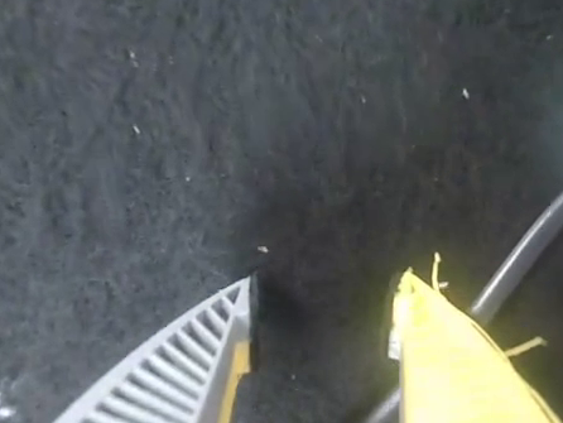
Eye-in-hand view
<question>what is distance of the spot at (325, 407) to the camera</question>
<answer>13.0 cm.</answer>
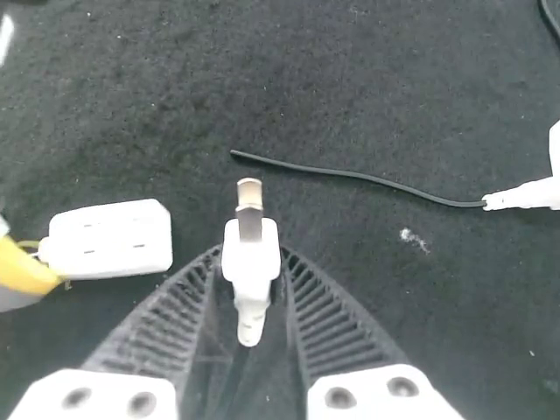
<question>what is distance of the spot at (531, 185) to the camera</question>
<answer>19.0 cm.</answer>
